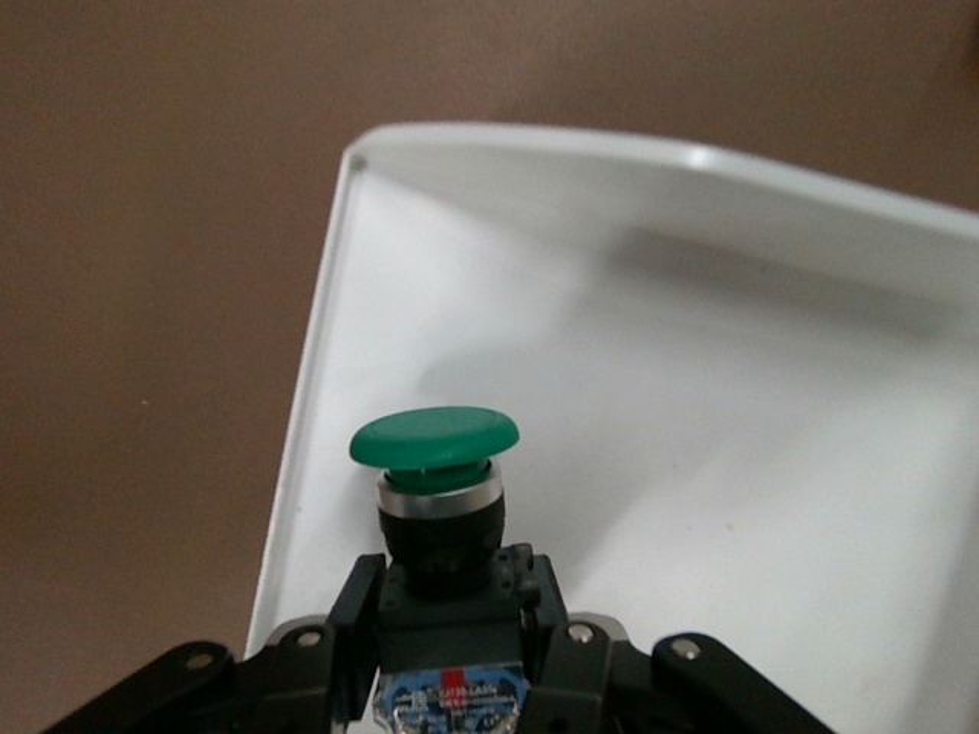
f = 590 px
1. Work out how far the green-capped button is from the camera's viewpoint. (in cm) Roughly is fine.
around 13 centimetres
2. Measure the width of the green-capped button from the image. (in cm) Roughly is fine.
around 4 centimetres
